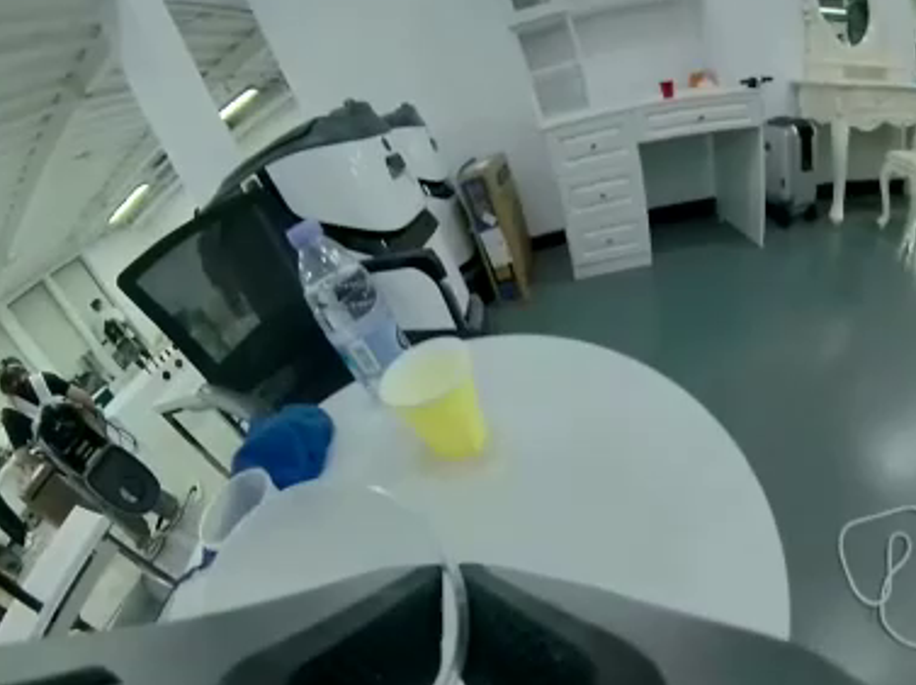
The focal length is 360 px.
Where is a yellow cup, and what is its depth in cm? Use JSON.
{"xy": [440, 402], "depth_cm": 24.8}
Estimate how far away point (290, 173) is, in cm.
89.1
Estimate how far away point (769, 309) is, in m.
1.125
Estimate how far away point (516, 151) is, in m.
1.842
